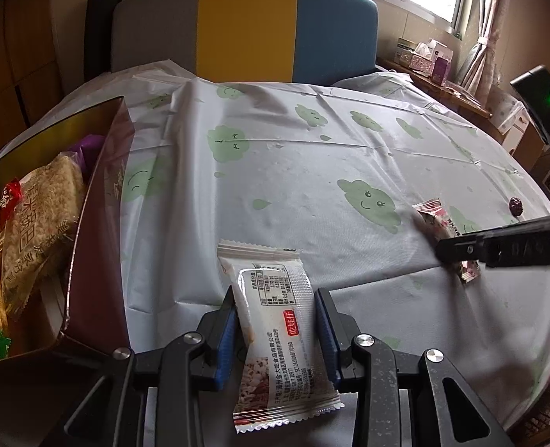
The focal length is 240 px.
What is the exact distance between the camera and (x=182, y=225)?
149 millimetres

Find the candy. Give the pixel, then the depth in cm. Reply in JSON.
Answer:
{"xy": [437, 221], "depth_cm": 16.8}

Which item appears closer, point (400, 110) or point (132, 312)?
point (132, 312)

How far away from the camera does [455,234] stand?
0.156 m

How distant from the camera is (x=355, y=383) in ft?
0.200

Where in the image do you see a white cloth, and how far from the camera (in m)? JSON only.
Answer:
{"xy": [298, 177], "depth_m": 0.205}

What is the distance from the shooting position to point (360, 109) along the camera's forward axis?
1.161ft

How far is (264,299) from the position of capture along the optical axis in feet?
0.343

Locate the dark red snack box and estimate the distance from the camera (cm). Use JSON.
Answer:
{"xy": [100, 255], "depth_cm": 9.7}

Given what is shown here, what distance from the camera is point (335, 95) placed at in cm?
38.3

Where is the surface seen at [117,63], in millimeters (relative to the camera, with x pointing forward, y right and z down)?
(643, -629, -644)

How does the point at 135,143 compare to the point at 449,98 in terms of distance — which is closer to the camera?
the point at 135,143

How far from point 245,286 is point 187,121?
208mm

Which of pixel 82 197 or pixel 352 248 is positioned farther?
pixel 352 248

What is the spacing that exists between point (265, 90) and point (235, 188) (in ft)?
0.769

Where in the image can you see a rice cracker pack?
(41, 227)

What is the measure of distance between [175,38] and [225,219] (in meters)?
0.918

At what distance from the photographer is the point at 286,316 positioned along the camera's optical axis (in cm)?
10.2

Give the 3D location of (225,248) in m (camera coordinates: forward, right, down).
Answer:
(0.119, -0.025, 0.012)

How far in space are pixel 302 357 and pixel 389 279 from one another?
0.086 metres

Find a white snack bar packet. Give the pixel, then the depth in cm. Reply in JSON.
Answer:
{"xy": [279, 333], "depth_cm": 9.5}

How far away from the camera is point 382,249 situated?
6.33 inches
